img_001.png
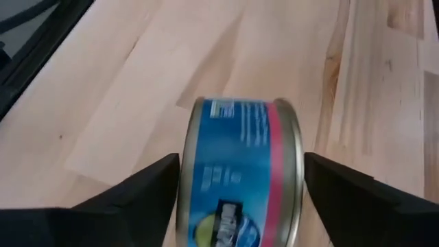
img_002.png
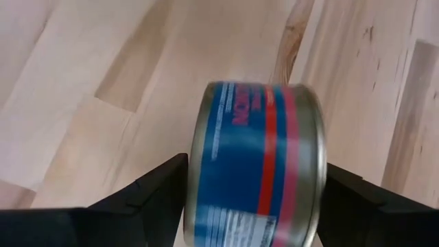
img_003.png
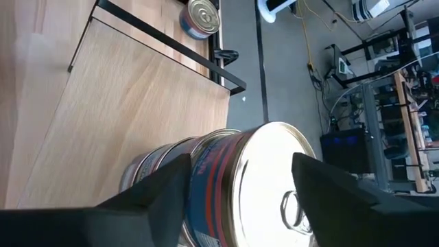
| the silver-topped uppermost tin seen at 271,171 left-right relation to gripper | right |
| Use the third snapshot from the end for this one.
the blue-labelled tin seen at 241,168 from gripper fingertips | 1 inch |
